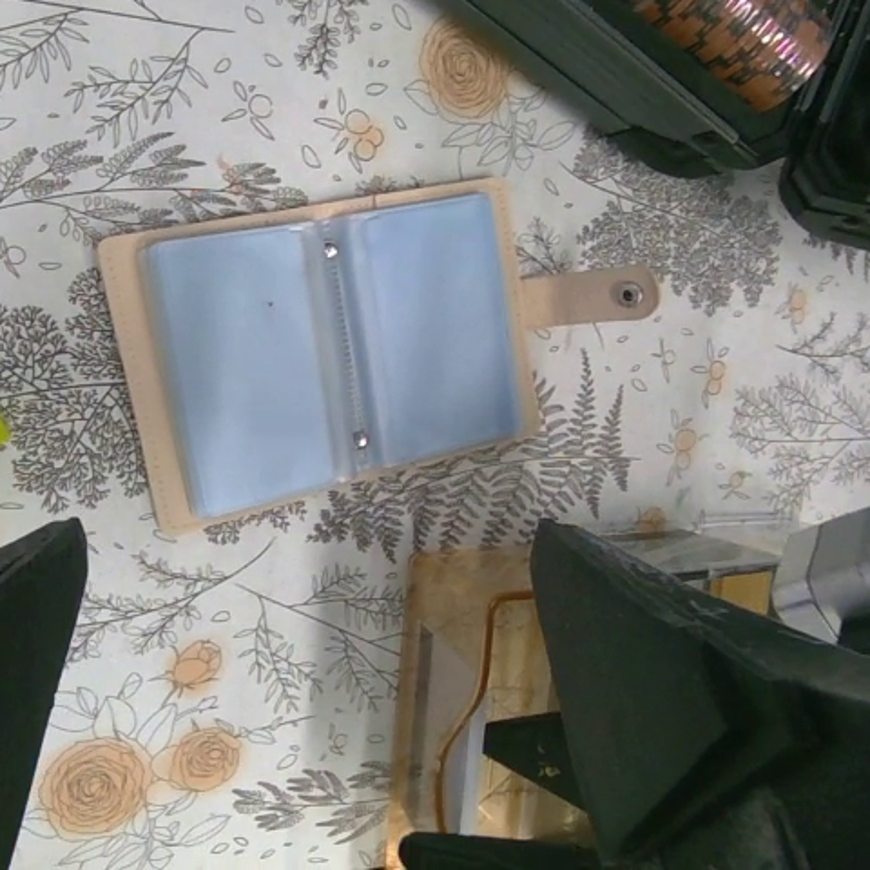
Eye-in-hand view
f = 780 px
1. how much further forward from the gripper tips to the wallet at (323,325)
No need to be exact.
5in forward.
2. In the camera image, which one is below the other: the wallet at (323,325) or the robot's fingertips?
The robot's fingertips.
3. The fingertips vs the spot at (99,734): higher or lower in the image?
Higher.
